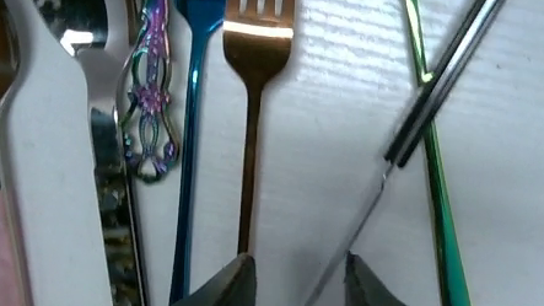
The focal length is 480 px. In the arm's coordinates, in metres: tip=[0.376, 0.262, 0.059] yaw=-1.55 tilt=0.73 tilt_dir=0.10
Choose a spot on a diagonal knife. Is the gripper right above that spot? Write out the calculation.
Diagonal knife: at (419, 113)
Spot straight below the gripper: (311, 236)
Gap right in the picture ≈ 0.038 m
Gap up in the picture ≈ 0.047 m
Picture right, in the arm's axes = (cos(yaw), sin(yaw)) = (cos(-1.55), sin(-1.55)) = (0.021, -1.000)
Picture up, in the arm's axes = (-sin(yaw), cos(yaw)) = (1.000, 0.021)
Move = gap right × picture right + gap up × picture up = 0.038 × (0.021, -1.000) + 0.047 × (1.000, 0.021) = (0.048, -0.037) m
Target = tip + move = (0.376, 0.262) + (0.048, -0.037) = (0.424, 0.225) m
Length of the move = √(0.048² + (-0.037)²) = 0.061 m
Lined up (within 0.02 m)? 0.061 ≥ 0.02, so no
